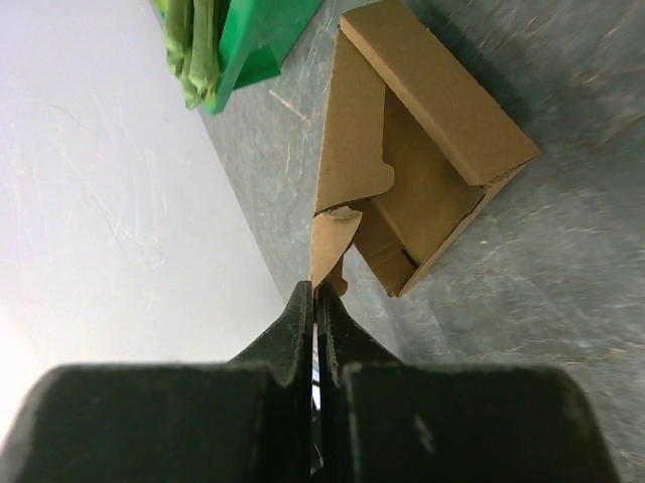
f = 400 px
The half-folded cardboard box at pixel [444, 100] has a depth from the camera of 12.9 cm.
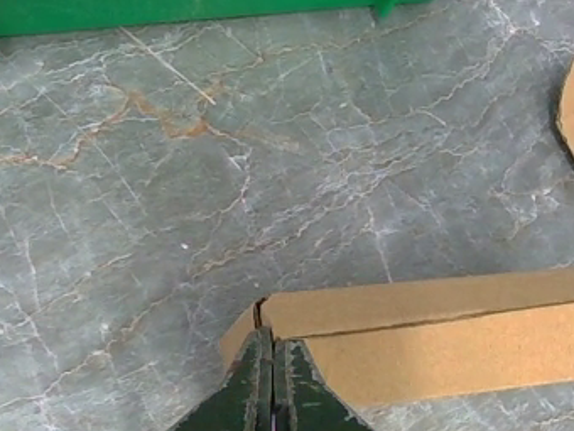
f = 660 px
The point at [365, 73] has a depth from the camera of 27.7 cm.
